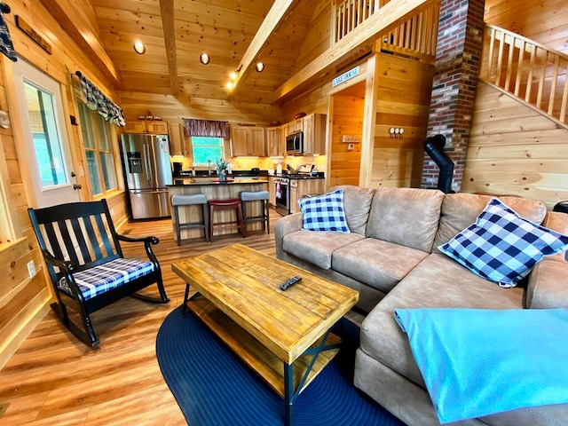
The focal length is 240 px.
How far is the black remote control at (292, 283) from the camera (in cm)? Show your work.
Edges: (280, 289), (300, 276)
Real size parallel to the image plane ~ 15.2 cm
Size in pixels = sqrt((300 - 280)**2 + (289 - 276)**2) = 24 px
Depth = focal length * real size / size in pixels = 240 * 15.2 / 24 = 152.0 cm
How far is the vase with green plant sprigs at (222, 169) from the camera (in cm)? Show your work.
Edges: (222, 158), (222, 181)
Real size parallel to the image plane ~ 39.5 cm
Size in pixels = 181 - 158 = 23 px
Depth = focal length * real size / size in pixels = 240 * 39.5 / 23 = 412.2 cm
